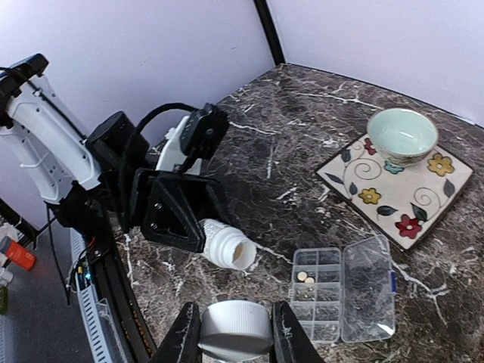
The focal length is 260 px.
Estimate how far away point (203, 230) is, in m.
0.208
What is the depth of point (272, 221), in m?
0.409
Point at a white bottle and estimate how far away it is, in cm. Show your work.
Location: (229, 249)
Opposite edges: (206, 238), (254, 258)
Span in pixels = sqrt((254 - 206)^2 + (258 - 238)^2) = 52 px
Physical span: about 4.0 cm
Depth = focal length * physical span / span in pixels = 260 * 4.0 / 52 = 20.0 cm
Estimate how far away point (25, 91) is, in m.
0.244
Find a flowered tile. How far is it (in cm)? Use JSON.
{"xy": [404, 200], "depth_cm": 33.3}
